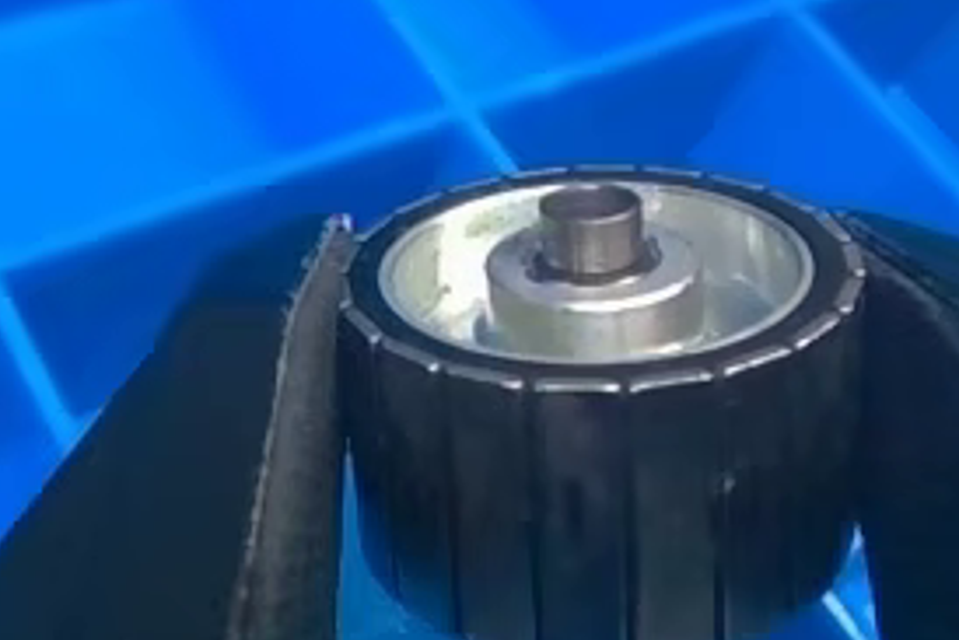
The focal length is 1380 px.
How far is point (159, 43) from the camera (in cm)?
18.2
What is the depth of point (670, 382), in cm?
7.4
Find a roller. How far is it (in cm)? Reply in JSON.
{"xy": [596, 407], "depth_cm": 7.5}
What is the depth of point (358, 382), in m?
0.085
